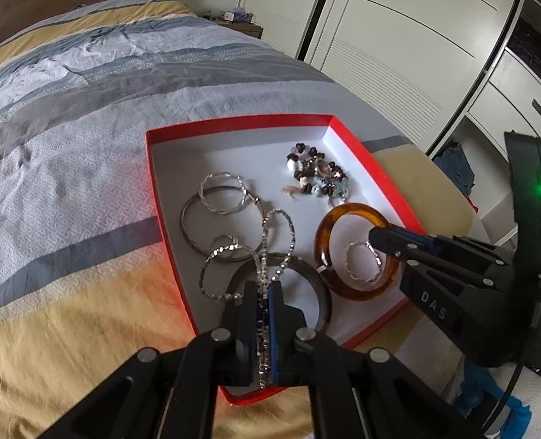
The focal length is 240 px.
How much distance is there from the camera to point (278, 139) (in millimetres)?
246

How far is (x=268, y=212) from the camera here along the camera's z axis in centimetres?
19.9

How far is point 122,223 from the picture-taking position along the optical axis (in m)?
0.156

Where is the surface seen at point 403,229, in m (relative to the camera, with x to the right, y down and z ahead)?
(0.108, 0.008, 0.172)

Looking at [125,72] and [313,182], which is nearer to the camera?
[313,182]

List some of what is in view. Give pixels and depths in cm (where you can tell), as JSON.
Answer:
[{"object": "bangle", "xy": [344, 290]}, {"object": "silver chain necklace", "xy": [267, 236]}, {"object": "red tray", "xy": [377, 176], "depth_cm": 22.4}]

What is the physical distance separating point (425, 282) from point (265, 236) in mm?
114

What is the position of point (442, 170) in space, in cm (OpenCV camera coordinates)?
(85.7, -25.0, 94.4)

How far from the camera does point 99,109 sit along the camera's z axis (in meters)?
0.218

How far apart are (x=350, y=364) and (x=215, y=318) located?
99 millimetres

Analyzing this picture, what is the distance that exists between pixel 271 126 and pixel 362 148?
98 mm

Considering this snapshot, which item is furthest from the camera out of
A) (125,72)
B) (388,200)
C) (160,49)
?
(160,49)

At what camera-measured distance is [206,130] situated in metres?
0.198

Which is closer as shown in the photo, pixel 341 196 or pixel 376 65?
pixel 341 196

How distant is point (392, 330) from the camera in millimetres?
160

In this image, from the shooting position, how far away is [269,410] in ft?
0.365

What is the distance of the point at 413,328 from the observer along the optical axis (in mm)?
164

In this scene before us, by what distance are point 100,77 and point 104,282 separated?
37.2cm
